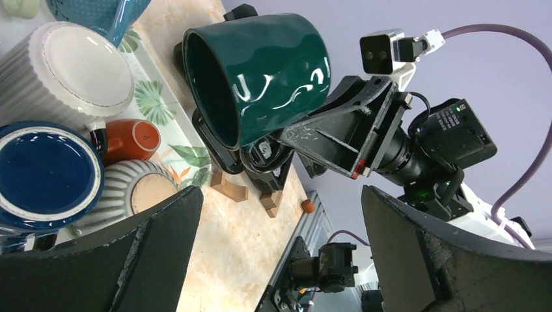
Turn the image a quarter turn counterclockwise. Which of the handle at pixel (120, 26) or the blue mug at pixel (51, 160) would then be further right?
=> the blue mug
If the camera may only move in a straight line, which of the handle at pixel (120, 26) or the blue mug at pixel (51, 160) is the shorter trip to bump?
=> the blue mug
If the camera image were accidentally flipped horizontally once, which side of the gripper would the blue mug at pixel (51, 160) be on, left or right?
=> right
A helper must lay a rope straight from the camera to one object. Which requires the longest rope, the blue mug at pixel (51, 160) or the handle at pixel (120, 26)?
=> the handle
